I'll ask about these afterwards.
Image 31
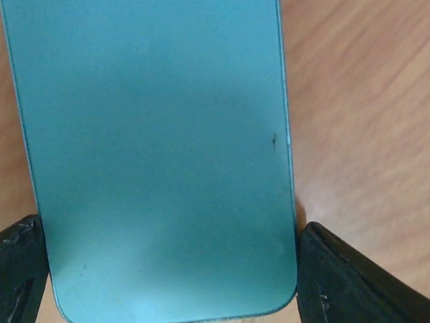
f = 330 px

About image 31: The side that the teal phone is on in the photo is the left.
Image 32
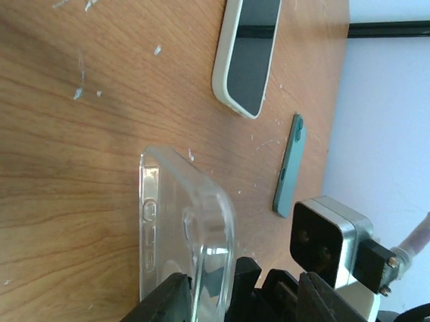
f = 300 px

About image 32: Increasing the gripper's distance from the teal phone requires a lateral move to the left.
